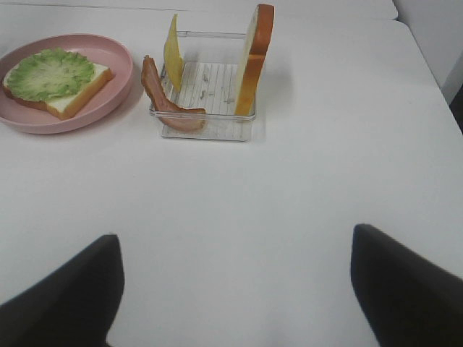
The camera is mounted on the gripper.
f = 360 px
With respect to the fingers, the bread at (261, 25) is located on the right.
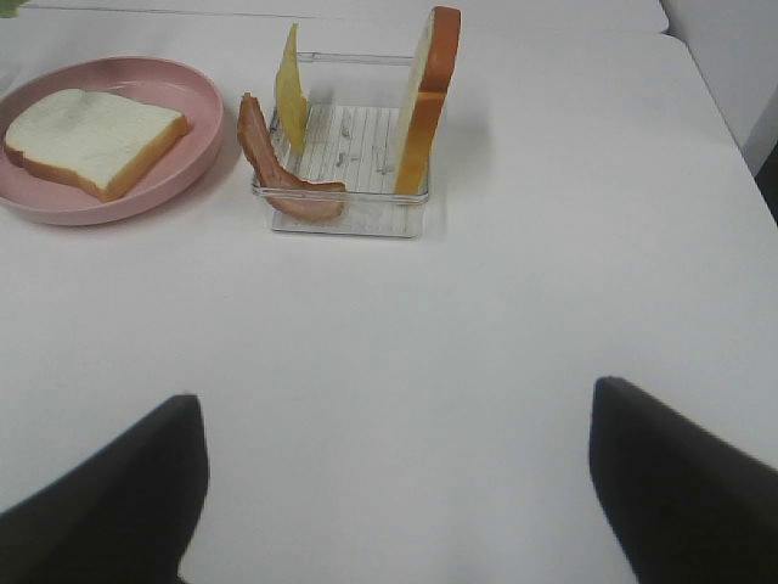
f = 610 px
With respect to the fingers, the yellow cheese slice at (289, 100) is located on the left.
